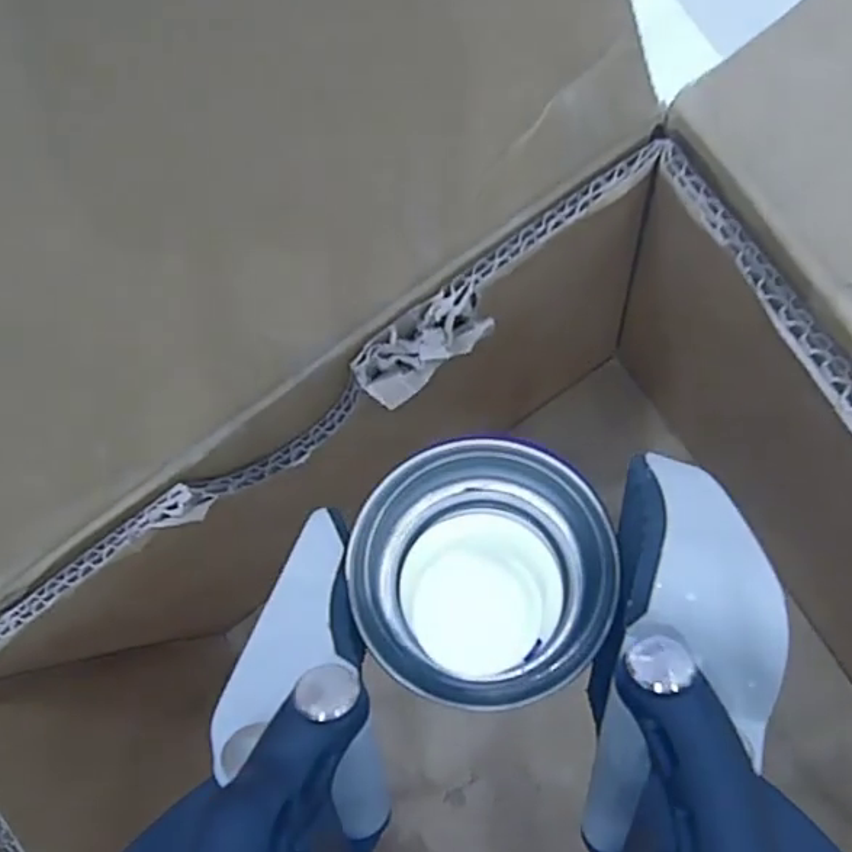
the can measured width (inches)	1.6
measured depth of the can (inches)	3.9
